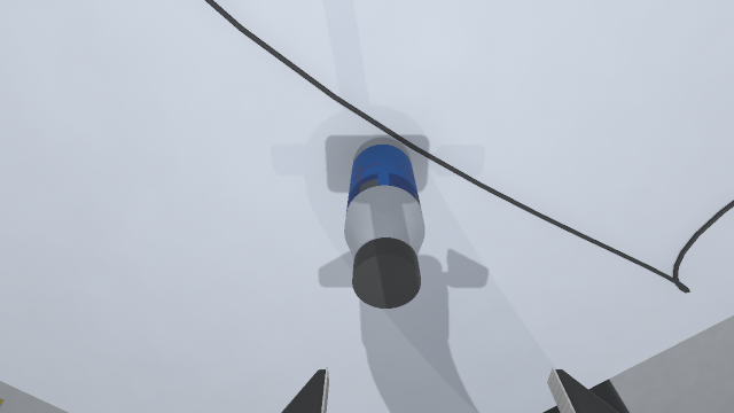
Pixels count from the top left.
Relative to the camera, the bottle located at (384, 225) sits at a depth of eighteen centimetres.
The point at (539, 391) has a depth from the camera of forty centimetres.
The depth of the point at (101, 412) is forty-three centimetres.
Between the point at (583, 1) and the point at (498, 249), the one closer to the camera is the point at (583, 1).
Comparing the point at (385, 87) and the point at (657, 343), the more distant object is the point at (657, 343).
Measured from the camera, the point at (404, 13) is twenty-four centimetres away.
